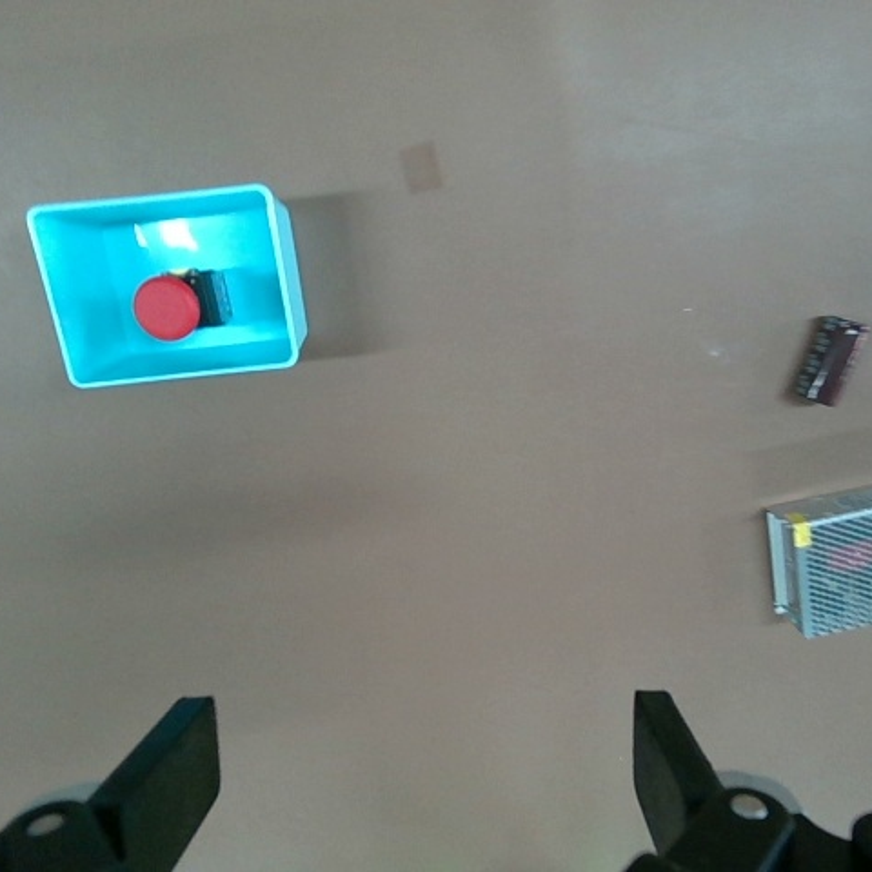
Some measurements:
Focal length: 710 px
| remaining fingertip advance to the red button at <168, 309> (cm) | 26.4 |
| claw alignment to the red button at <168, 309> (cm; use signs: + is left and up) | 17.2, 11.9 |
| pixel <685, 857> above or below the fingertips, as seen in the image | below |
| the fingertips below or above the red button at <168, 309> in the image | below |
